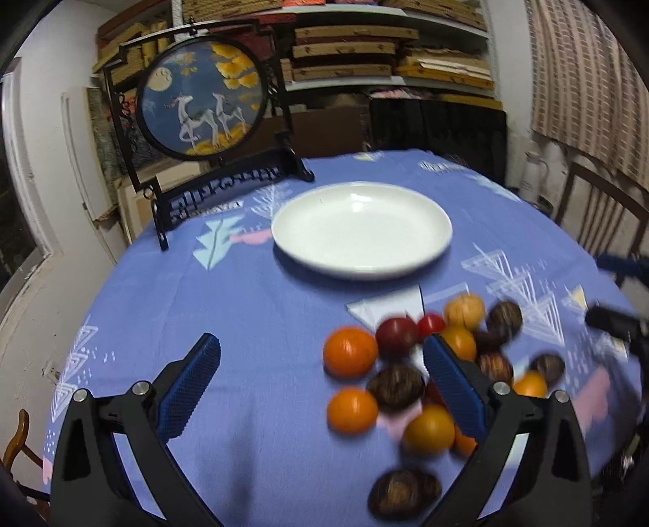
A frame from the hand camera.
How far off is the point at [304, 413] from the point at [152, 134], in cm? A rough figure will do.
54

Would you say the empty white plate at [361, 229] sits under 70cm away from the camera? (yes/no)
Yes.

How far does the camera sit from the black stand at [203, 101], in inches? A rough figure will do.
16

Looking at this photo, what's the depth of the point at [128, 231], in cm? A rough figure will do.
116

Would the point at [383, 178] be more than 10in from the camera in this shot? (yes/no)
Yes.

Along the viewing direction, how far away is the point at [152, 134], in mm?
367

